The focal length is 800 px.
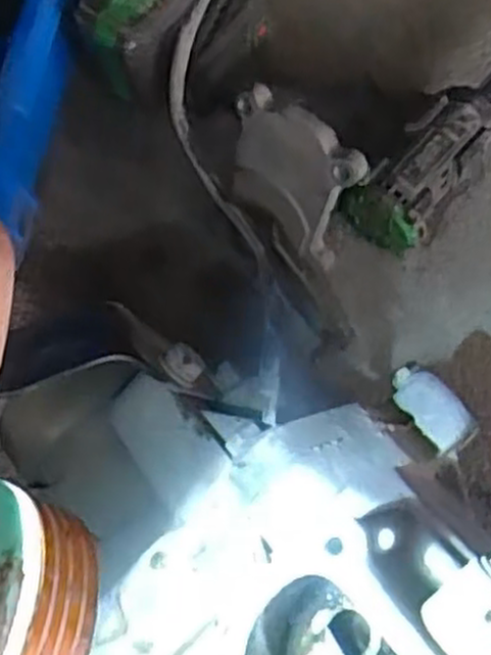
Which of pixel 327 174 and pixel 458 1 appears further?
pixel 458 1

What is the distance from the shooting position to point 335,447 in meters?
0.299

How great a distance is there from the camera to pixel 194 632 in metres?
0.286

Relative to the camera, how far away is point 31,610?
4.93 inches

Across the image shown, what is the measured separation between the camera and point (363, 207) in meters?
0.472

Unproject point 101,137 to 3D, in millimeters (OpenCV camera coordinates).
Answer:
(-89, -119, 515)

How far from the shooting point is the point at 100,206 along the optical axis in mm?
522

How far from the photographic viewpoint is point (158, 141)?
512 mm

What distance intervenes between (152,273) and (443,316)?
18.6 cm

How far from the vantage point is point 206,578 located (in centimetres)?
28.8

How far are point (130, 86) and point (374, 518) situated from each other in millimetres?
331

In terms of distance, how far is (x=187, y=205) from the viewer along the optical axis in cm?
51.6

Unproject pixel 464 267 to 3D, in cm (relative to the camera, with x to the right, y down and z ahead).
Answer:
(13.8, -3.8, 49.5)

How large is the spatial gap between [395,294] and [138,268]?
0.164m

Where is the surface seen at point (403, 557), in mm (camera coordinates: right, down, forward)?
(53, 77, 267)

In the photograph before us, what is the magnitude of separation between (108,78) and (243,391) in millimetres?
244

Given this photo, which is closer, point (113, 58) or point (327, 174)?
point (327, 174)

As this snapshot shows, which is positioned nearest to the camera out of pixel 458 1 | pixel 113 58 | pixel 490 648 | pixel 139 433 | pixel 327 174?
pixel 490 648

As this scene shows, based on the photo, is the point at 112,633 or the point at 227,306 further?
the point at 227,306

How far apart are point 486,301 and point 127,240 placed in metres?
0.230

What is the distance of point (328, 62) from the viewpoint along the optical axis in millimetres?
530

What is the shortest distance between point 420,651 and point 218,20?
0.405m

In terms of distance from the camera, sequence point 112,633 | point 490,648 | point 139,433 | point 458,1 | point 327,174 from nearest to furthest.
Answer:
point 490,648 < point 112,633 < point 139,433 < point 327,174 < point 458,1
